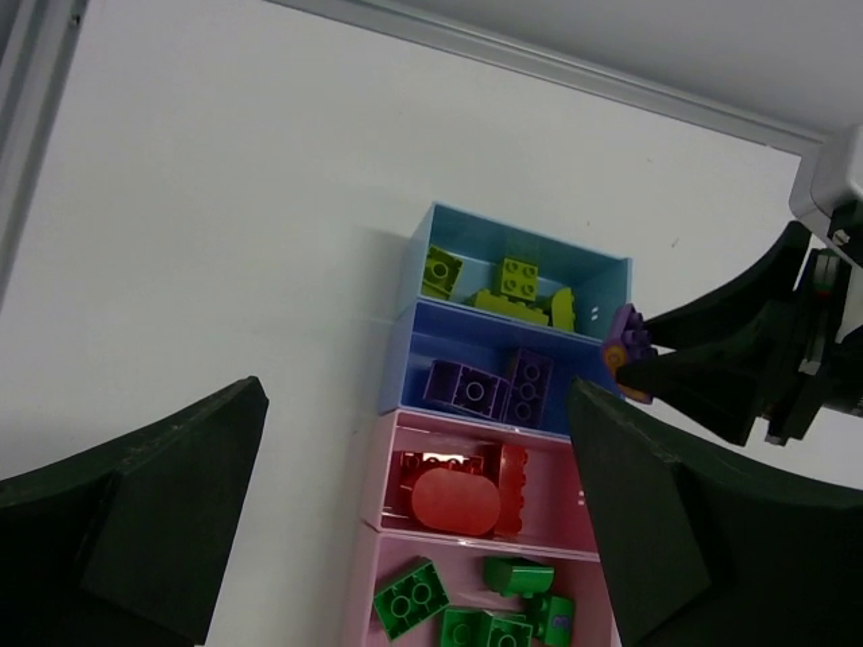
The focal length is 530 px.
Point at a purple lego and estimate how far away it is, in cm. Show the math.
Position in the image: (465, 390)
Opposite edges: (428, 378), (504, 400)
Size in pixels = sqrt((504 - 428)^2 + (400 - 378)^2) = 79 px
Physical size: about 6.0 cm
Distance = focal length * physical size / size in pixels = 530 * 6.0 / 79 = 40.3 cm
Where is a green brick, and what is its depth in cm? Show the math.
Position in the image: (411, 599)
Opposite edges: (379, 617), (440, 579)
Size in pixels = sqrt((440 - 379)^2 + (617 - 579)^2) = 72 px
Physical size: about 4.7 cm
Distance = focal length * physical size / size in pixels = 530 * 4.7 / 72 = 34.6 cm
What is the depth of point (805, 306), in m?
0.230
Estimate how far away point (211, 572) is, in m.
0.115
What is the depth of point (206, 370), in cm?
36.9
